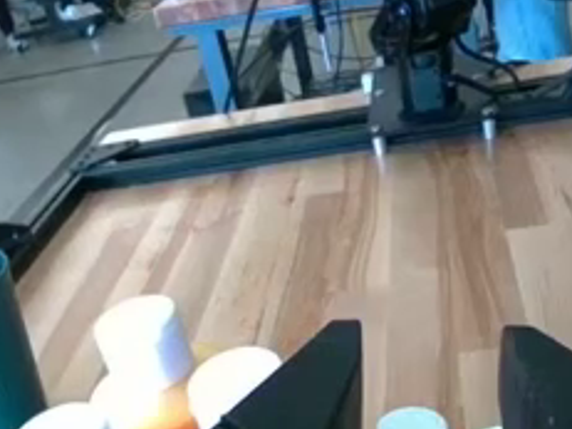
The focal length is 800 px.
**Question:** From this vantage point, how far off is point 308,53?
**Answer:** 252 centimeters.

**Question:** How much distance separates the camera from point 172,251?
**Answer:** 69 centimeters.

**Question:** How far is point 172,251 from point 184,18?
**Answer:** 120 centimeters.

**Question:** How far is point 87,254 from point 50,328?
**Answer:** 12 centimeters.

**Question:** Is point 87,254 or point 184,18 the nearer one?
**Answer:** Point 87,254.

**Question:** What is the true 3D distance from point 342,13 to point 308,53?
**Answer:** 69 centimeters.

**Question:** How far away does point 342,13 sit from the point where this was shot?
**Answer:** 184 centimeters.

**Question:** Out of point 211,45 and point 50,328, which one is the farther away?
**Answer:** Point 211,45.

